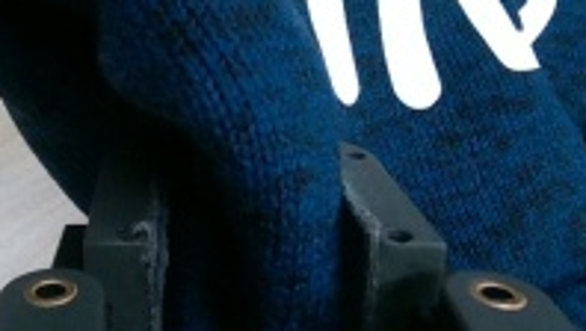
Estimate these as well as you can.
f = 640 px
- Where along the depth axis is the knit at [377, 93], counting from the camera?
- 12.3 centimetres.
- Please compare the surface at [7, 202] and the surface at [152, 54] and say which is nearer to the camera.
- The surface at [152, 54].
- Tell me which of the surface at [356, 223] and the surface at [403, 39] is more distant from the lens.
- The surface at [403, 39].
